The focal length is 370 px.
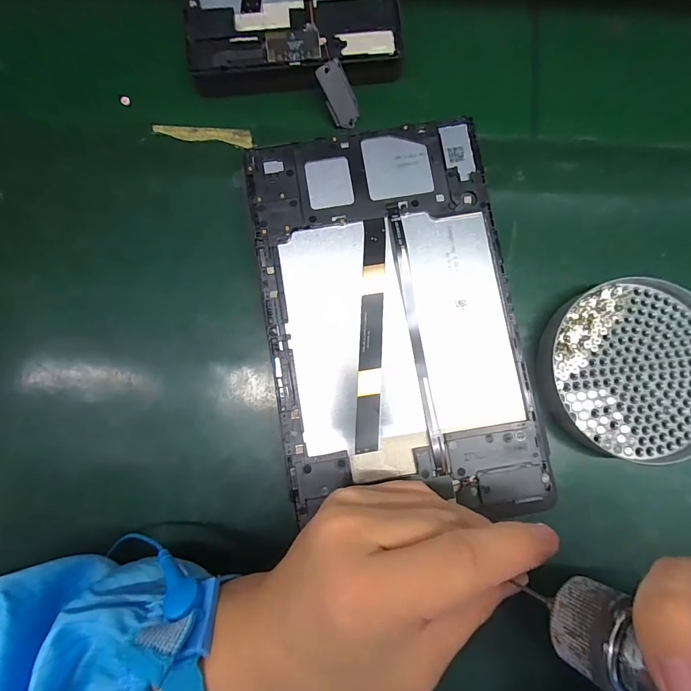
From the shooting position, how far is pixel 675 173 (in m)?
0.268

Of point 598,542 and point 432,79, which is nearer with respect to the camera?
point 598,542

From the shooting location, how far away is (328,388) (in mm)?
224

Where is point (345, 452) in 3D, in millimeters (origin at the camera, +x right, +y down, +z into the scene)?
(0, 62, 217)

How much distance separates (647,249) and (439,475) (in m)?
0.215

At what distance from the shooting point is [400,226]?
22.8 centimetres

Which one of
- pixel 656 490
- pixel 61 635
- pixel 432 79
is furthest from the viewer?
pixel 432 79

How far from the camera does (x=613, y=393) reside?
0.237 m

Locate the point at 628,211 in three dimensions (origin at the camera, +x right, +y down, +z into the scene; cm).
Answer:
(19.8, -9.3, 26.1)

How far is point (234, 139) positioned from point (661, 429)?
34.1 centimetres

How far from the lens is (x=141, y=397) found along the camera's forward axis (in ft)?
0.806

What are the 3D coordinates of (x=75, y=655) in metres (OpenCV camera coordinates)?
(-0.110, 0.127, 0.153)

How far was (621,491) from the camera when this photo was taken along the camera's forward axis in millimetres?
238

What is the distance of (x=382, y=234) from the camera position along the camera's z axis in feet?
0.764

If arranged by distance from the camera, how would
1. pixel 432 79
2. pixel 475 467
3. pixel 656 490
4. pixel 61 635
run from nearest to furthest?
1. pixel 61 635
2. pixel 475 467
3. pixel 656 490
4. pixel 432 79

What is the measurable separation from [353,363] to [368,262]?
6.3cm

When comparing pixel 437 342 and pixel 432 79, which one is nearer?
pixel 437 342

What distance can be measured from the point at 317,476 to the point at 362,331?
0.291 ft

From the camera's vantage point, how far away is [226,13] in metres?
0.258

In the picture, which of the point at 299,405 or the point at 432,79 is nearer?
the point at 299,405

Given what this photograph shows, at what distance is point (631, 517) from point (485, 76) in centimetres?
32.8

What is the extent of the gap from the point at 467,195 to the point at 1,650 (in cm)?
30.9

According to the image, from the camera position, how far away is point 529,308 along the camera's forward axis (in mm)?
254
